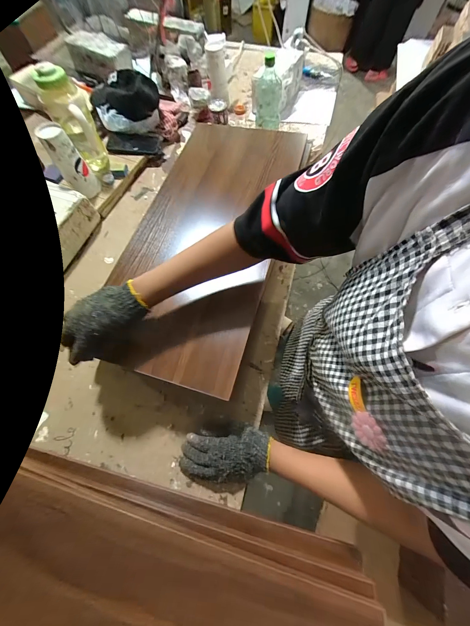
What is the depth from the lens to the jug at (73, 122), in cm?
71.7
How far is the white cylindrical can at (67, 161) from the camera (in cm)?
68.4
